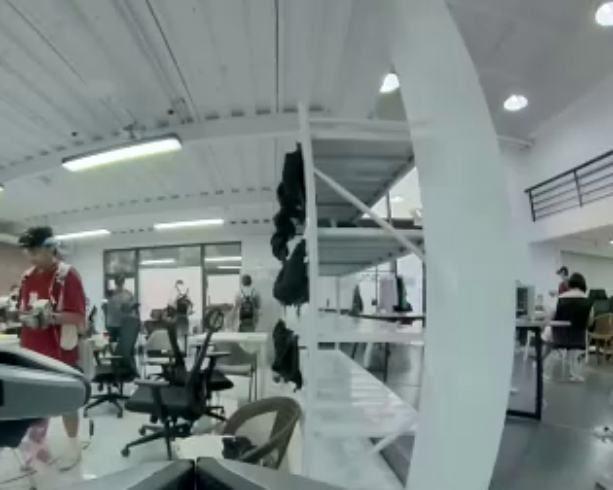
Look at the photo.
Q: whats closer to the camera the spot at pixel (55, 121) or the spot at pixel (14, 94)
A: spot at pixel (14, 94)
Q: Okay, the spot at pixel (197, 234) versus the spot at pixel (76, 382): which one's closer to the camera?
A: spot at pixel (76, 382)
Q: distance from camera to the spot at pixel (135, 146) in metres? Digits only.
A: 2.12
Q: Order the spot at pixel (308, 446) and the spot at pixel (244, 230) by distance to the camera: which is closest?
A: spot at pixel (308, 446)
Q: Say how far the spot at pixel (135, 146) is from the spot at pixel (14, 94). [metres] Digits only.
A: 1.05
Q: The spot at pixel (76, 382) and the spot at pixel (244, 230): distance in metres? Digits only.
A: 4.24
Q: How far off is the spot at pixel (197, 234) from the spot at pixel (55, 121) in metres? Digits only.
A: 2.49
